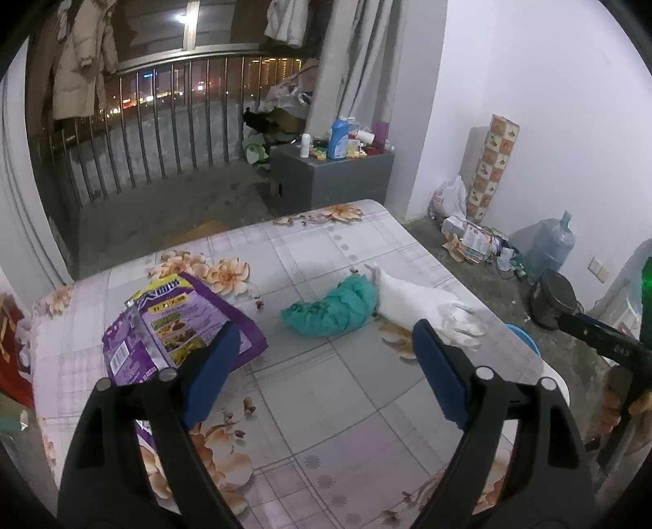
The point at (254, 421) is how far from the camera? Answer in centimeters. Its depth is about 20 cm.
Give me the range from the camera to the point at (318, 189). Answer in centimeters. 102 cm from the camera.
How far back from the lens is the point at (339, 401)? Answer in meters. It's roughly 0.23 m from the lens.
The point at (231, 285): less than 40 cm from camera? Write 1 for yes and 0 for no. 1
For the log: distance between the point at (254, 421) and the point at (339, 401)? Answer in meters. Around 0.09 m, point to point.
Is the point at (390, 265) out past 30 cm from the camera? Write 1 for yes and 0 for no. 1
